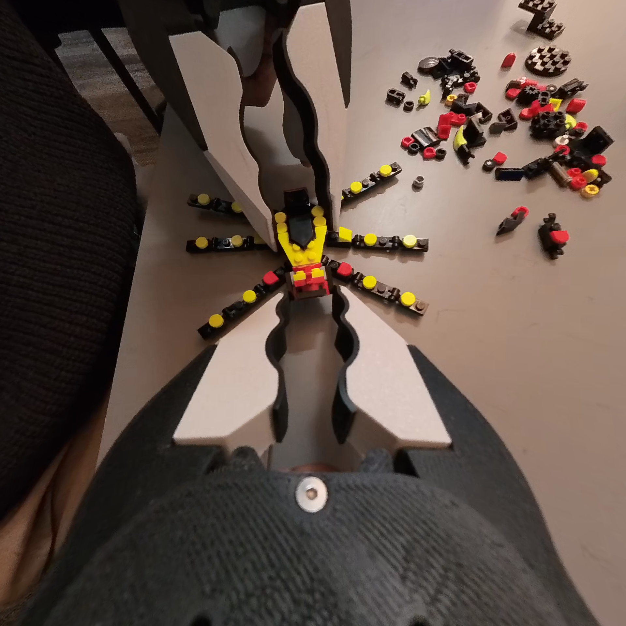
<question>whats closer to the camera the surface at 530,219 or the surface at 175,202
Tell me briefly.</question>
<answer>Going with the surface at 530,219.</answer>
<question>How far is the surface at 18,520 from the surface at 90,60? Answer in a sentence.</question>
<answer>It's about 2270 mm.</answer>
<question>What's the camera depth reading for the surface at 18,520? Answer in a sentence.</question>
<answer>That's 163 mm.</answer>
